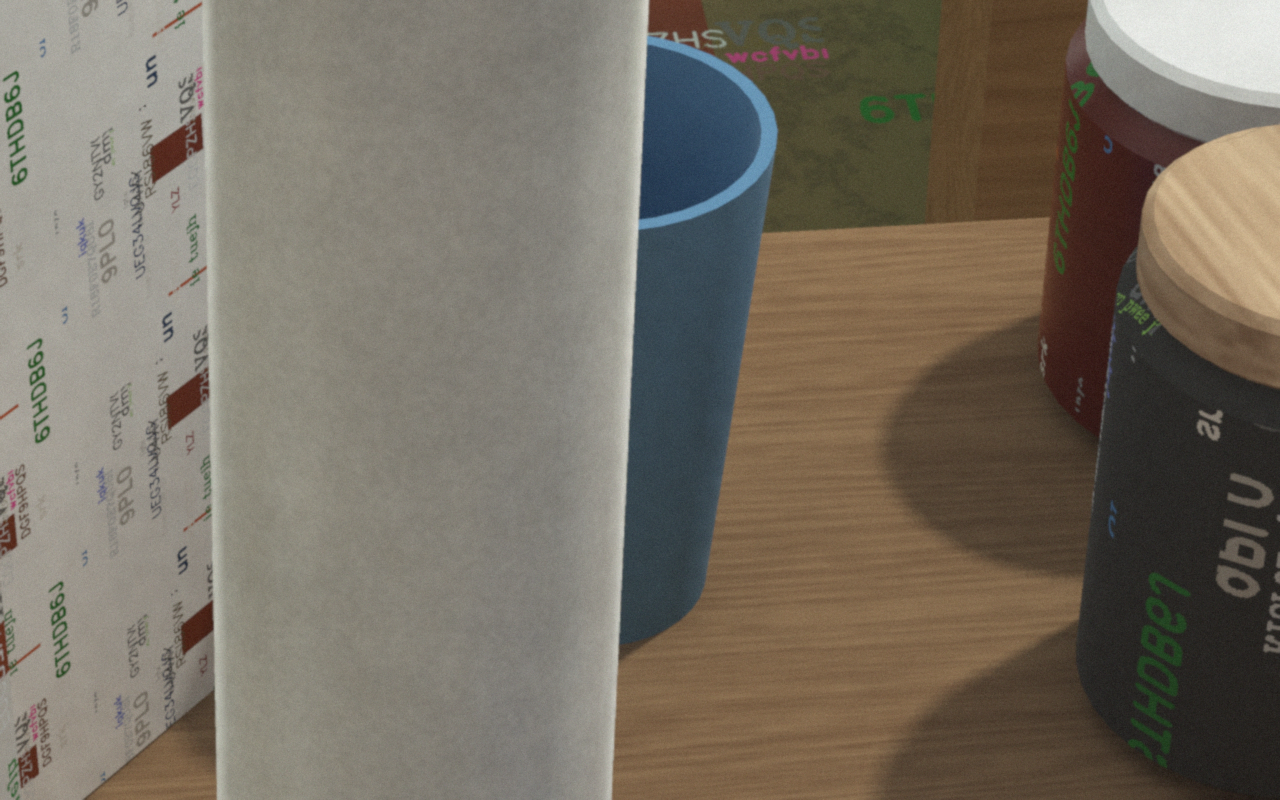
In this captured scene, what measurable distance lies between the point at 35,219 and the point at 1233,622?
0.765 feet

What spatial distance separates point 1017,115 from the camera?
69.76 inches

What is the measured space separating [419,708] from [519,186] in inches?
2.29

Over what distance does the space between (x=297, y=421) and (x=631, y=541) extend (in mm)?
418

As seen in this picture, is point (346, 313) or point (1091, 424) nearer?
point (346, 313)

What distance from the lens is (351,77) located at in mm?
359

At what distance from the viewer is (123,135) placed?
70.7 centimetres

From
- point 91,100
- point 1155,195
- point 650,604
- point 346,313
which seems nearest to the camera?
point 346,313

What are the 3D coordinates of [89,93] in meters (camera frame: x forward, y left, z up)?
(0.694, 0.094, 0.052)

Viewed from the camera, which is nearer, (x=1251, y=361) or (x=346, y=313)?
(x=346, y=313)

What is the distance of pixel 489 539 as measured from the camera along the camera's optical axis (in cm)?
38.7

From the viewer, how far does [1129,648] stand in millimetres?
776

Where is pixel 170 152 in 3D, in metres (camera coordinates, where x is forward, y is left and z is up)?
(0.721, 0.083, 0.044)

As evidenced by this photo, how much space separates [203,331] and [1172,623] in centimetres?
18.9

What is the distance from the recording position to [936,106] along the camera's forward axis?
6.156ft

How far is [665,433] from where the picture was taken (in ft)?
2.561

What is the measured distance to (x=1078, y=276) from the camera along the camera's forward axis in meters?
0.850

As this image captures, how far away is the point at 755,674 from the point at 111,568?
13.6cm

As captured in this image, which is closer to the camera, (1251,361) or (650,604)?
(1251,361)

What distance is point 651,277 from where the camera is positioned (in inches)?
29.56

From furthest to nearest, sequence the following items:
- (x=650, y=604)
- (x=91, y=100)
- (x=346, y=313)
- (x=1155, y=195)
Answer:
(x=650, y=604)
(x=1155, y=195)
(x=91, y=100)
(x=346, y=313)

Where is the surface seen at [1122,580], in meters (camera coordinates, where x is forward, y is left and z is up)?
(0.771, -0.092, -0.034)

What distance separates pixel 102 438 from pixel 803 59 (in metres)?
1.449
